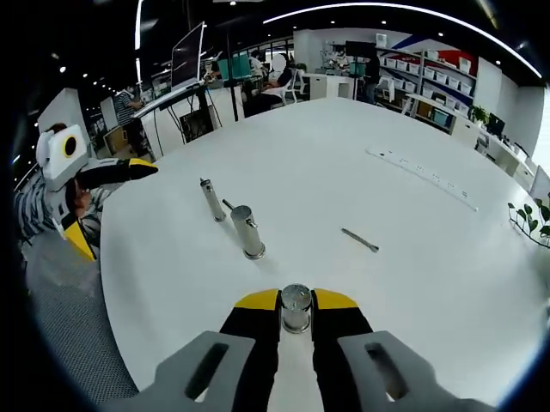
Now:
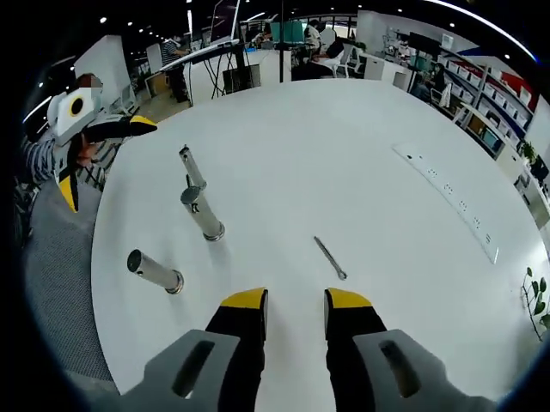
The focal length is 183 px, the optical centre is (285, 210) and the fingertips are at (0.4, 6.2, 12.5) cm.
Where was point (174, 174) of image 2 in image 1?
[180, 212]
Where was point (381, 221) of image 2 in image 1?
[382, 205]
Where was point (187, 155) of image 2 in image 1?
[210, 186]
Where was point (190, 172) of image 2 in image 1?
[212, 202]
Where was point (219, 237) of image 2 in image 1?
[261, 254]
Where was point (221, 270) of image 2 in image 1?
[276, 279]
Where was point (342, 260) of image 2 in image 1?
[368, 239]
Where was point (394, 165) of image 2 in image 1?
[371, 164]
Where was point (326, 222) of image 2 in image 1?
[342, 215]
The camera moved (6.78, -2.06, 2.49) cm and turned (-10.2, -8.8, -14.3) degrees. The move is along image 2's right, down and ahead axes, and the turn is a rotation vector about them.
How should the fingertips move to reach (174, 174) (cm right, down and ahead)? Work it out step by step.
Match in image 1: (180, 212)
Lens distortion: too large to triangulate
Depth ≈ 24.7 cm
Right of the camera ≈ -17.6 cm
Down from the camera ≈ -5.7 cm
Offset = (right, down, depth) - fingertips = (-17.6, -5.7, 24.7) - (0.4, 6.2, 12.5) = (-18.0, -11.9, 12.2) cm
Is that point where the fingertips would close? no
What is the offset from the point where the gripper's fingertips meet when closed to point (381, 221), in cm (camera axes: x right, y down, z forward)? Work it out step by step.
Match in image 1: (382, 205)
Lens distortion: small
With the camera's turn undone = (382, 205) rotated by (10.2, 8.8, 14.3) degrees = (425, 201)
Disparity in x = 425 - 381 = 44 px
Pixels from centre = 425 - 285 = 140 px
Depth = (focal length · move right - pixels from centre · move ahead) / disparity = (183 · 6.78 - 140 · 2.49) / 44 = (1240.74 - 348.6) / 44 = 892.14 / 44 = 20.3 cm
Right of the camera ≈ 11.9 cm
Down from the camera ≈ 1.3 cm
Offset = (right, down, depth) - fingertips = (11.9, 1.3, 20.3) - (0.4, 6.2, 12.5) = (11.5, -4.9, 7.8) cm
Is that point where the fingertips would close? no
